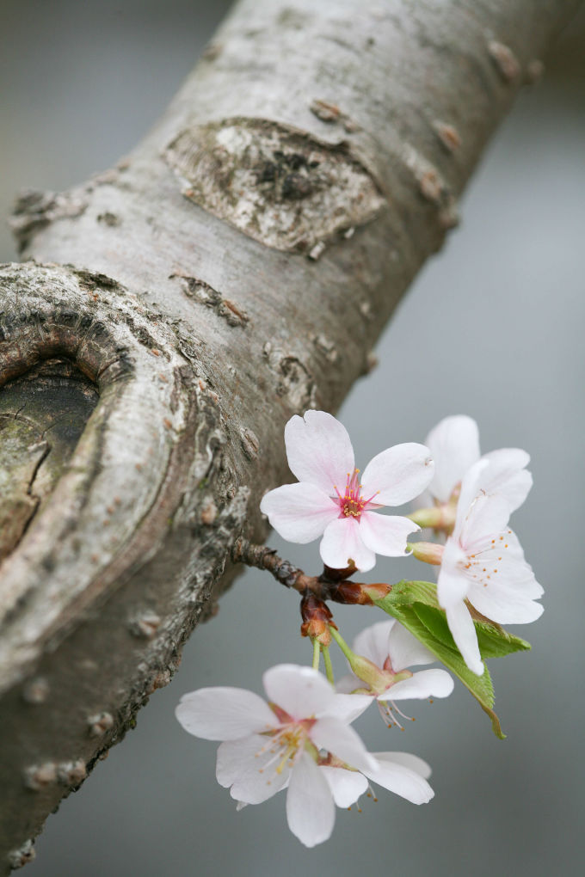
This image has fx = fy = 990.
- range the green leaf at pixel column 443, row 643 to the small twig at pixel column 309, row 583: 3 centimeters
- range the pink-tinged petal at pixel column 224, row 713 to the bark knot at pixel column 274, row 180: 13 centimeters
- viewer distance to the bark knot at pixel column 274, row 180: 24 centimeters
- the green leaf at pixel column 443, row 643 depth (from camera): 20 centimeters
